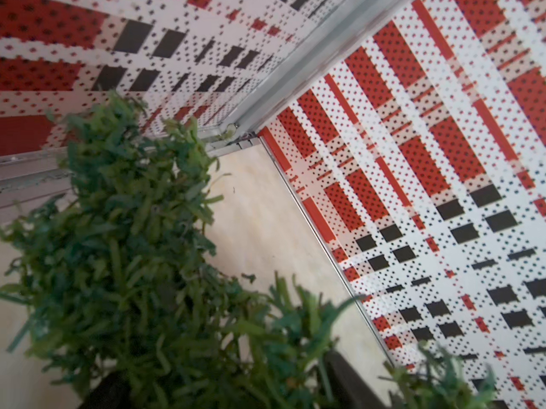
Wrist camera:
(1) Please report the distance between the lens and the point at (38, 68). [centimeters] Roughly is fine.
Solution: 13 cm
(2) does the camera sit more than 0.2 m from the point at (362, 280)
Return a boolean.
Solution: True
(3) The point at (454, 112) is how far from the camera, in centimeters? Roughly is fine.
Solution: 33 cm
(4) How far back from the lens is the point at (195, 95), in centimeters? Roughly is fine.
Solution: 28 cm
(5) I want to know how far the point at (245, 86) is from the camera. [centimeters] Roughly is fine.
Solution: 34 cm
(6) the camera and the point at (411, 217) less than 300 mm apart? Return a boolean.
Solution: False
